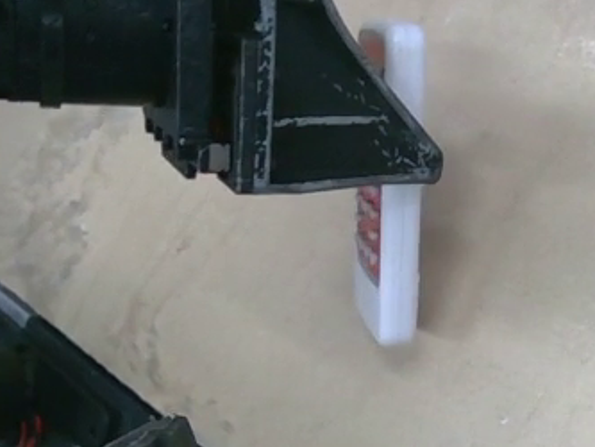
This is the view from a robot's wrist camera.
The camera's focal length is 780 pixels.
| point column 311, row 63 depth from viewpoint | 265 mm. |
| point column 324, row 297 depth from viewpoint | 398 mm. |
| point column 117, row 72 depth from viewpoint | 258 mm. |
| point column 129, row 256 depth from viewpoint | 511 mm. |
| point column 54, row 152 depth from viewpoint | 598 mm. |
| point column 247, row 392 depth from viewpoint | 418 mm. |
